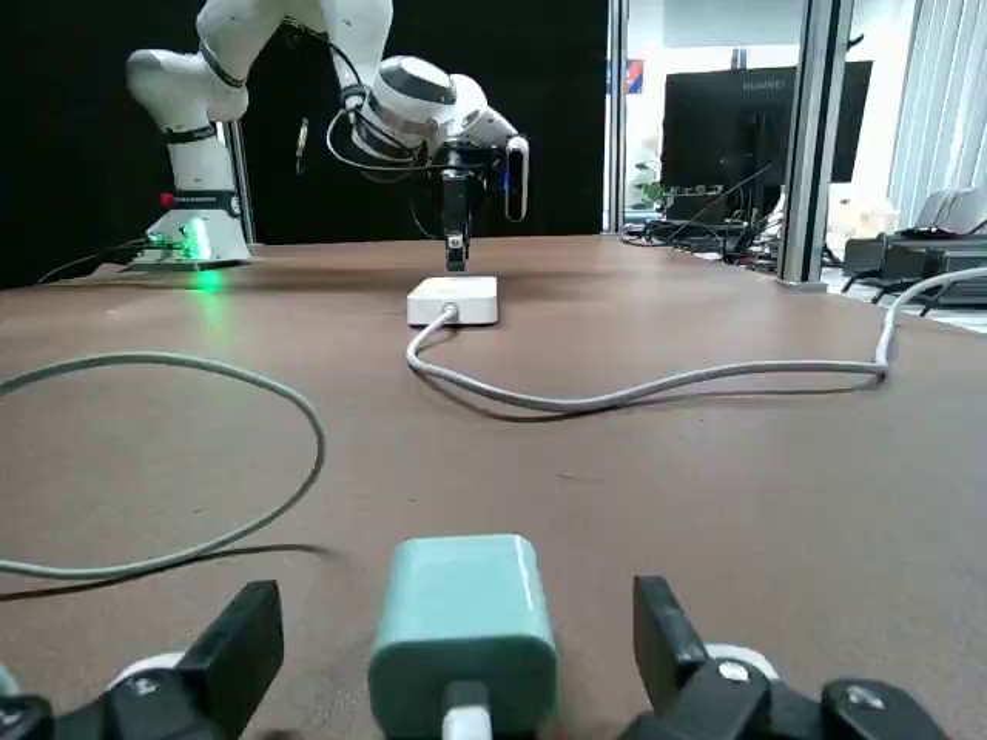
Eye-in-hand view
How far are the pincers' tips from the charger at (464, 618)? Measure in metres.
roughly 0.019 m

